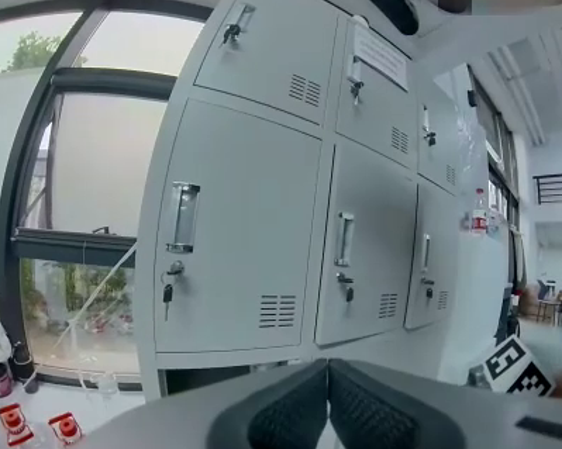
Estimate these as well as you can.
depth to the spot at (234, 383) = 7 cm
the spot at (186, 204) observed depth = 34 cm
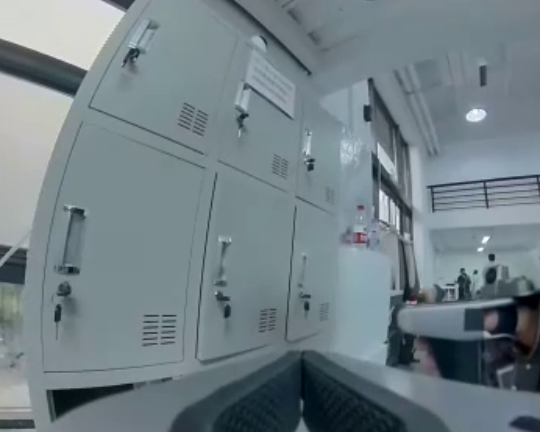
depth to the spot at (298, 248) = 73 cm
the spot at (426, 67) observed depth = 344 cm
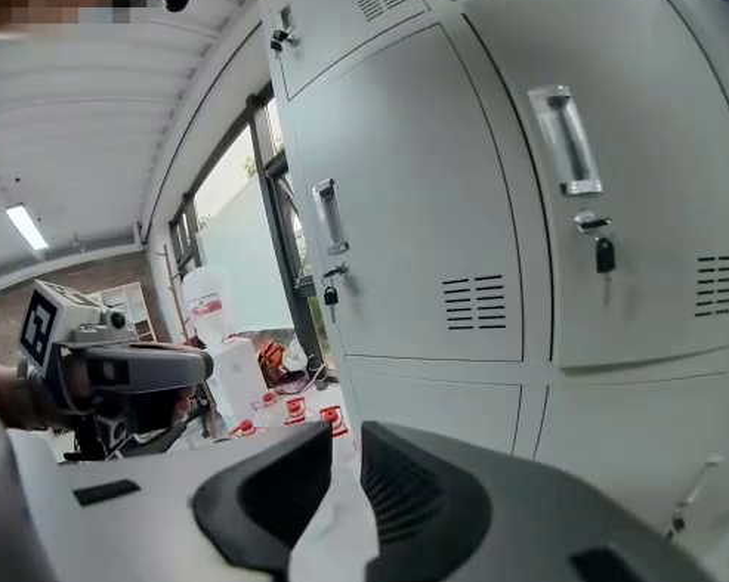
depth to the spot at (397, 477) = 7 cm
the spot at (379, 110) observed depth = 25 cm
